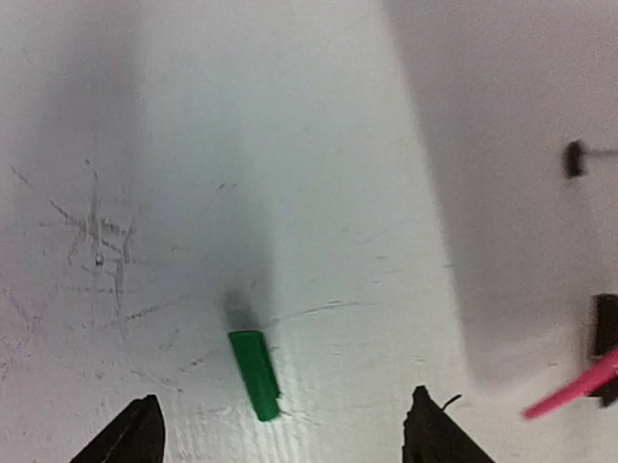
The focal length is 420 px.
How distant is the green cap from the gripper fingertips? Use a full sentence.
The distance separating the green cap from the fingertips is 76 mm.

